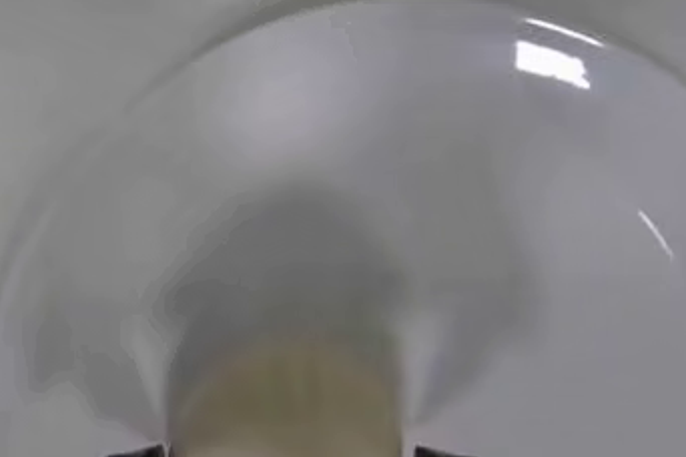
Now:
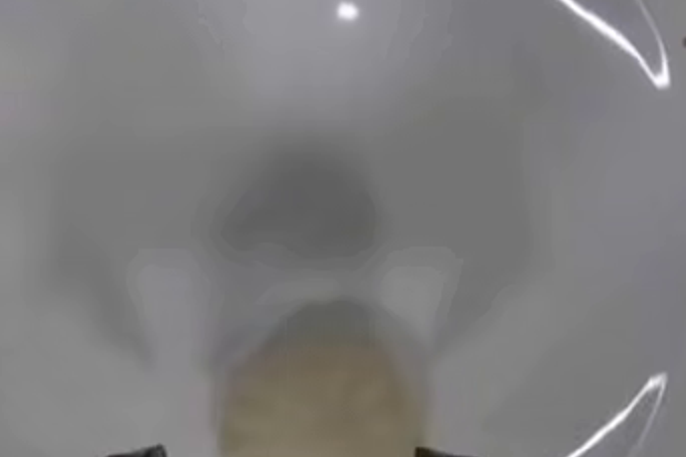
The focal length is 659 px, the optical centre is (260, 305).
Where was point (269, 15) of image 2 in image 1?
[370, 219]
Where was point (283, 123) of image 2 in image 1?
[390, 331]
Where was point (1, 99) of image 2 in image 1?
[88, 332]
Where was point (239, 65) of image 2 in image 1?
[340, 274]
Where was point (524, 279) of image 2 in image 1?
out of view
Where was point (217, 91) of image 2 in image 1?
[318, 303]
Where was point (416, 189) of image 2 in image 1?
[536, 391]
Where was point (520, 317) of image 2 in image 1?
out of view
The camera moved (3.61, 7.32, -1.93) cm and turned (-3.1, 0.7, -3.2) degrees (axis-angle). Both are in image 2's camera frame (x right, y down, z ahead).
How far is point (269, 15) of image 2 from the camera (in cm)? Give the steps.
Same point in image 1: (370, 219)
Lens distortion: small
Corrected for the turn = (370, 219) rotated by (3.1, -0.7, 3.2) degrees = (368, 189)
Shift in y = 189 − 15 = 174 px
Pixels from centre = 189 − 305 = -116 px
Depth = (focal length × move down − pixels from centre × move ahead) ÷ shift = (659 × 7.32 − (-116) × (-1.93)) ÷ 174 = (4823.88 − 223.88) ÷ 174 = 4600 ÷ 174 = 26.4 cm
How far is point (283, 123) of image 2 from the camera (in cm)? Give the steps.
Same point in image 1: (390, 331)
Lens distortion: small
Corrected for the turn = (390, 331) rotated by (3.1, -0.7, 3.2) degrees = (381, 302)
Shift in y = 302 − 123 = 179 px
Pixels from centre = 302 − 305 = -3 px
Depth = (focal length × move down − pixels from centre × move ahead) ÷ shift = (659 × 7.32 − (-3) × (-1.93)) ÷ 179 = (4823.88 − 5.79) ÷ 179 = 4818.09 ÷ 179 = 26.9 cm
